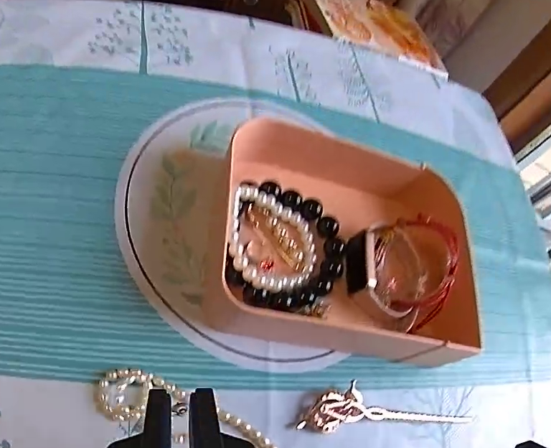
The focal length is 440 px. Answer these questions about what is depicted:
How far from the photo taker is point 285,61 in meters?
0.389

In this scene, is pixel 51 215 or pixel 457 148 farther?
pixel 457 148

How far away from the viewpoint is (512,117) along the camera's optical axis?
2.607 ft

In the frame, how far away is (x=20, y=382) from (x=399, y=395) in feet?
0.771

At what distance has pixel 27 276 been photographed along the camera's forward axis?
0.217 metres

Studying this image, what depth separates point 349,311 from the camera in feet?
0.923

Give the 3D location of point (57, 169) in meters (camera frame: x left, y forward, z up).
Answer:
(0.136, 0.255, 0.039)

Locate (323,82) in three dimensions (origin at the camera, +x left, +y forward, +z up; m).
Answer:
(-0.049, 0.393, 0.130)

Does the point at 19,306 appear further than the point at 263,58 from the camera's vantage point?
No

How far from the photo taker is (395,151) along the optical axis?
385 millimetres

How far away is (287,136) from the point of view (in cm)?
28.7

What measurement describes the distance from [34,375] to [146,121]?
187 millimetres

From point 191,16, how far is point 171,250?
242 millimetres

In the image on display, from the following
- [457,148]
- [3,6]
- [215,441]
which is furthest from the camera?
[457,148]

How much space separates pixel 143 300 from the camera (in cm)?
23.7

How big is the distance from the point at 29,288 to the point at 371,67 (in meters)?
0.386

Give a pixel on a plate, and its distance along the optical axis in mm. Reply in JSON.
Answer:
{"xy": [153, 180], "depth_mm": 277}

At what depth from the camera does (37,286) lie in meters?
0.216
